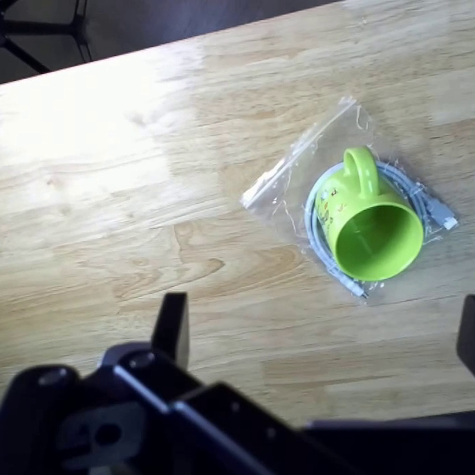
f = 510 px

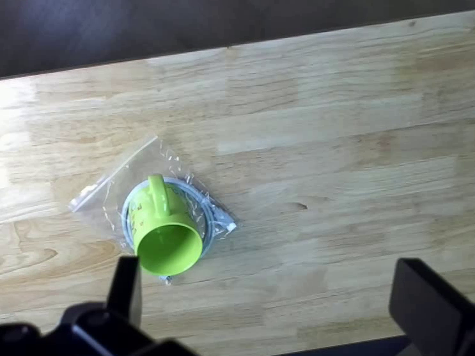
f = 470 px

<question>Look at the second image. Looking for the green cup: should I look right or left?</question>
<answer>Left</answer>
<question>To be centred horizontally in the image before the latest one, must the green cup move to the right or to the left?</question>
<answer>Left</answer>
